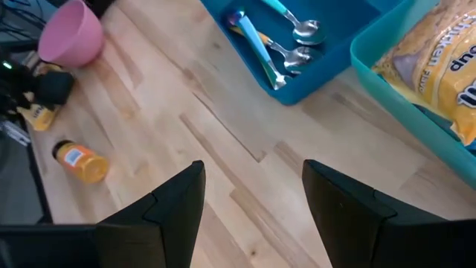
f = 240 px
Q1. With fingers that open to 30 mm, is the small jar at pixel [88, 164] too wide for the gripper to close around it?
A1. yep

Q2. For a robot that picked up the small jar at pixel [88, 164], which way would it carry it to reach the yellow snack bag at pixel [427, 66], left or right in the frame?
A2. right

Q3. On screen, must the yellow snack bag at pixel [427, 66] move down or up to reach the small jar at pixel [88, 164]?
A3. down

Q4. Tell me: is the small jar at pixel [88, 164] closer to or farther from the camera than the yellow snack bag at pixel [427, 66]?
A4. farther

